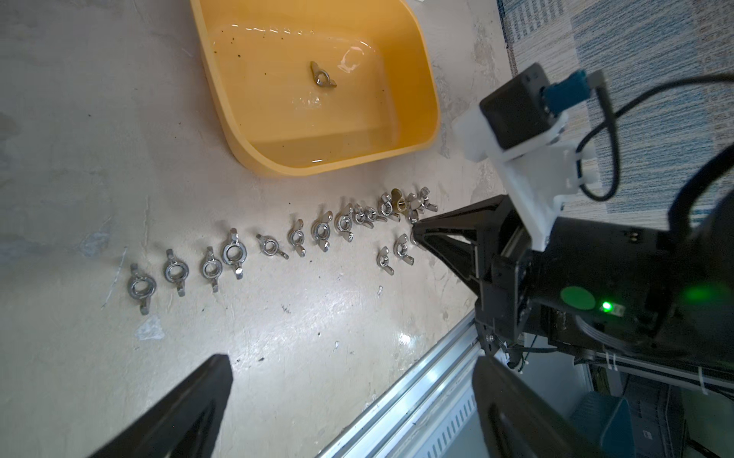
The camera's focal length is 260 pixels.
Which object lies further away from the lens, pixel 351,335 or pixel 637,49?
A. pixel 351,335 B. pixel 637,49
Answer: B
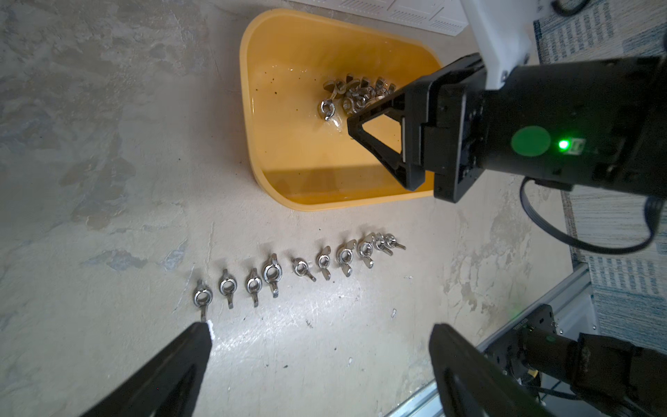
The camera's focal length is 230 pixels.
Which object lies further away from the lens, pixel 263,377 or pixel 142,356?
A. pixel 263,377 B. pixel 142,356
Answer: A
